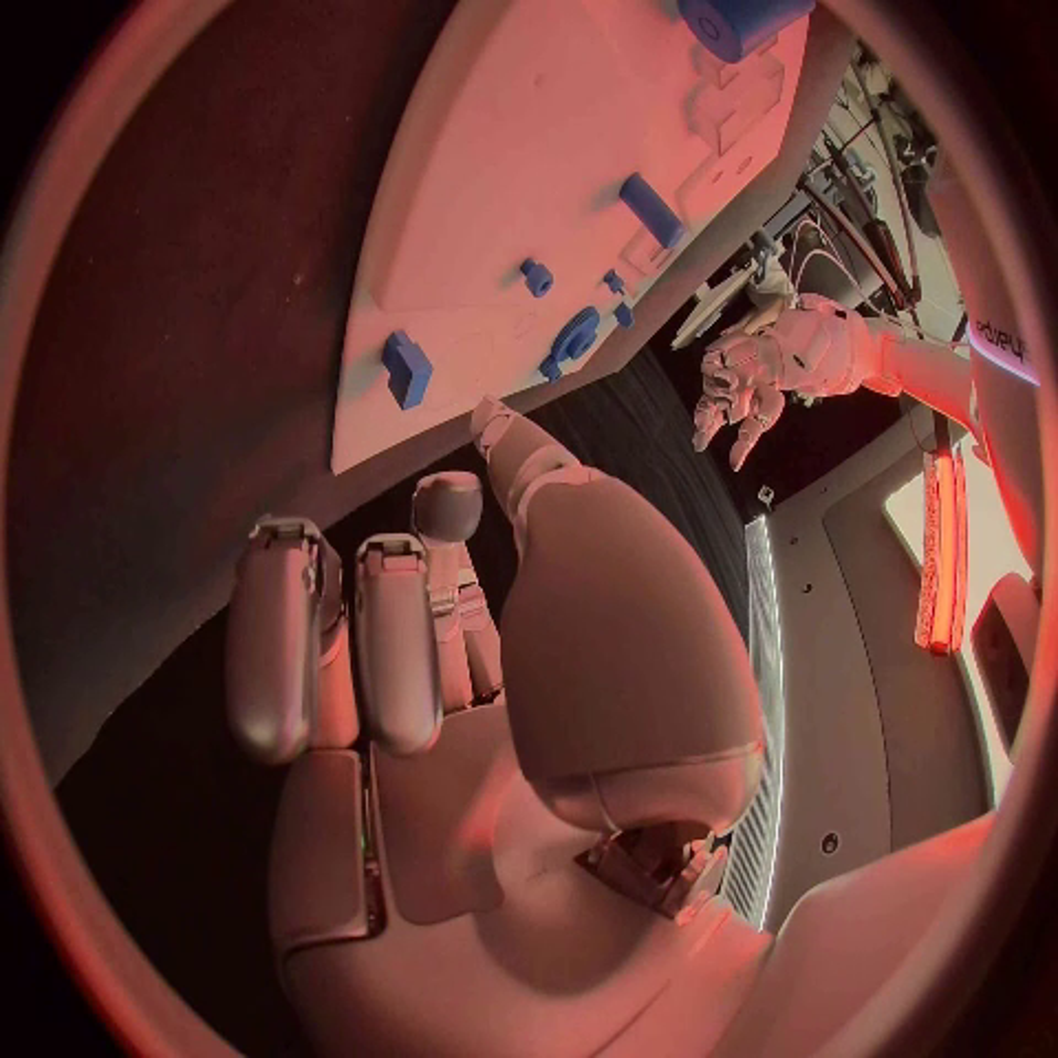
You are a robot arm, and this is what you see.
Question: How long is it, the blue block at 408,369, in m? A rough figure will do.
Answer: 0.03 m

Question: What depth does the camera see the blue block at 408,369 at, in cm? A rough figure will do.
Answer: 12 cm

